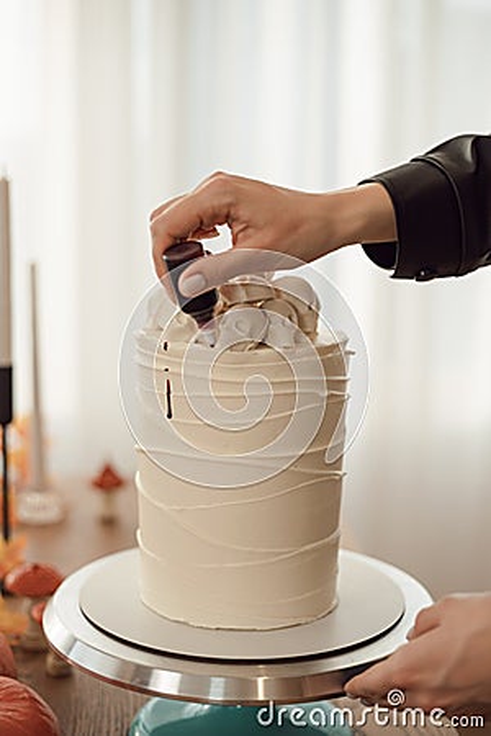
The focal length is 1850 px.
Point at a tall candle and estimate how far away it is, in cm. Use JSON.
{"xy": [36, 393], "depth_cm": 190.8}
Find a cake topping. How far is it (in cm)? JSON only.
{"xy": [246, 316], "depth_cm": 124.2}
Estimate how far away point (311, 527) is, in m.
1.276
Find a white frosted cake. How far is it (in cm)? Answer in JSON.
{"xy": [241, 460], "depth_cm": 124.1}
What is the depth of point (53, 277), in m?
2.555
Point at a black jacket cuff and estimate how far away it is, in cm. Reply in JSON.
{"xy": [421, 223], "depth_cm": 135.1}
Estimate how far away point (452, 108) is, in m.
2.598
